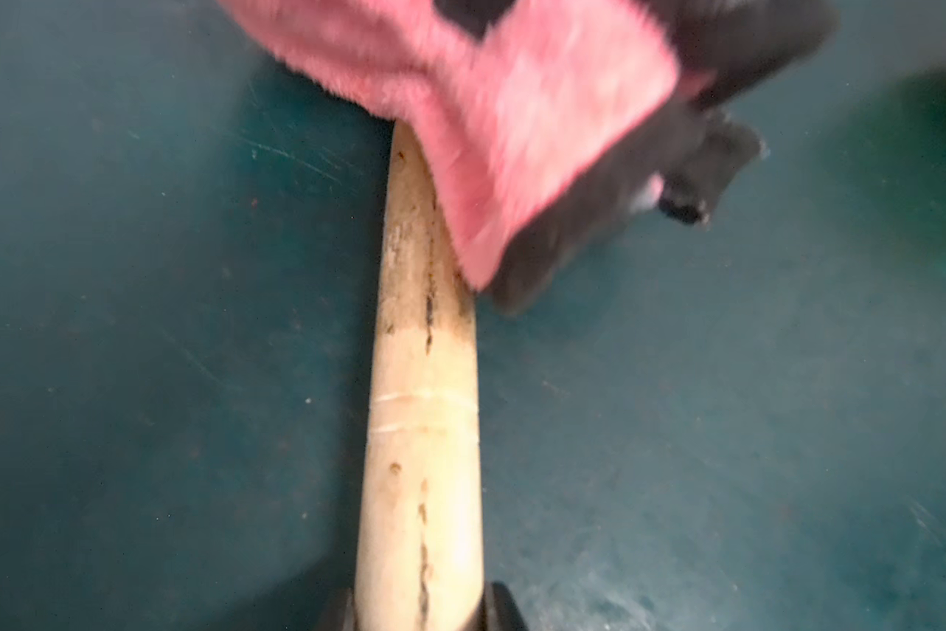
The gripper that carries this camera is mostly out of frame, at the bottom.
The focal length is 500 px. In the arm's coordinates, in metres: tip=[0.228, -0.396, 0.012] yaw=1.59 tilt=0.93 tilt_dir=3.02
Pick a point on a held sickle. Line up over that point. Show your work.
Held sickle: pixel (424, 452)
Spot straight below the gripper: (415, 625)
Gap right in the image ~ -0.002 m
Gap up in the image ~ 0.027 m
Image right, in the arm's axes = (cos(yaw), sin(yaw)) = (cos(1.59), sin(1.59)) = (-0.019, 1.000)
Image up, in the arm's axes = (-sin(yaw), cos(yaw)) = (-1.000, -0.019)
Move = gap right * image right + gap up * image up = -0.002 * (-0.019, 1.000) + 0.027 * (-1.000, -0.019) = (-0.027, -0.003) m
Goal = tip + move = (0.228, -0.396) + (-0.027, -0.003) = (0.201, -0.399) m
Length of the move = sqrt((-0.027)**2 + (-0.003)**2) = 0.027 m
Already lined up (within 0.02 m)? 0.027 >= 0.02, so no
